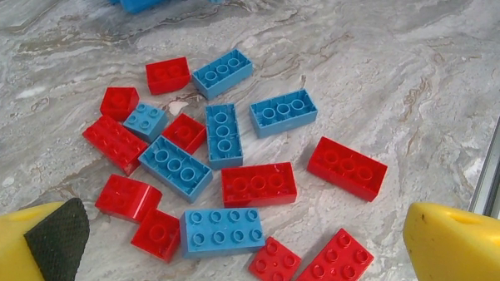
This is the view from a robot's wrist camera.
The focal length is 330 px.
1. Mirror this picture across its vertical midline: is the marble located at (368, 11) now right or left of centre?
Left
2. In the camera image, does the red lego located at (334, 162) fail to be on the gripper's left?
Yes
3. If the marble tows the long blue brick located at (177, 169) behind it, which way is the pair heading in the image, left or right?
Right
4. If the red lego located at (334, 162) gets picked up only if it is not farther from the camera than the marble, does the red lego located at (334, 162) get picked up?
Yes
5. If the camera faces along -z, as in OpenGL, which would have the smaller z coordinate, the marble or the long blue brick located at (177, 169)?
The marble
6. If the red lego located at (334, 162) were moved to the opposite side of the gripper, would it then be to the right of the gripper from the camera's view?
No
